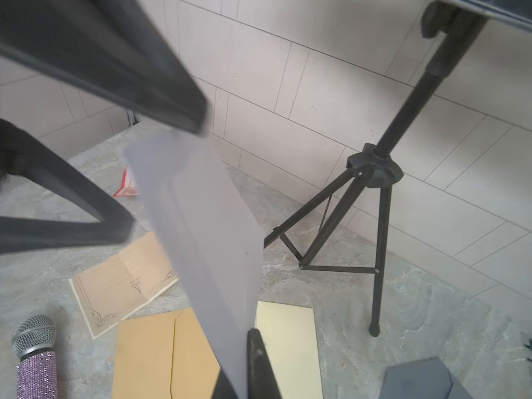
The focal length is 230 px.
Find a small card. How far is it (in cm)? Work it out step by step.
Position in the image: (115, 287)
Edge pixels: (108, 259), (137, 309)
Size in pixels = sqrt((137 - 108)^2 + (309 - 259)^2) = 58 px
Real size ≈ 11.6 cm
Distance = focal length * real size / size in pixels = 230 * 11.6 / 58 = 46.0 cm
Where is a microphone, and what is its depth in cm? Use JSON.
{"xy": [33, 340], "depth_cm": 32.7}
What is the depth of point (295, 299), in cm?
47.0
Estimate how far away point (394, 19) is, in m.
0.348
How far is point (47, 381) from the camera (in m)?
0.311
